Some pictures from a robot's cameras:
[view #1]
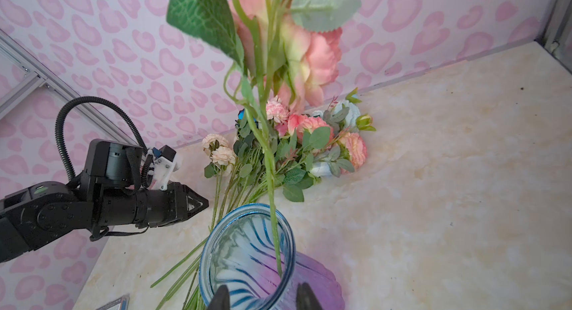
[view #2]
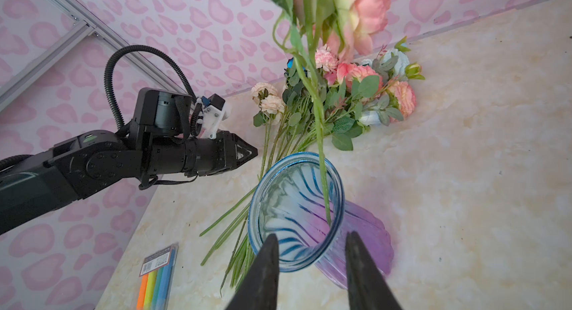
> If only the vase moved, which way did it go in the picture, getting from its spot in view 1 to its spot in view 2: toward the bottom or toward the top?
Toward the top.
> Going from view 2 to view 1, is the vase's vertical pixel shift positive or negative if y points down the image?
Positive.
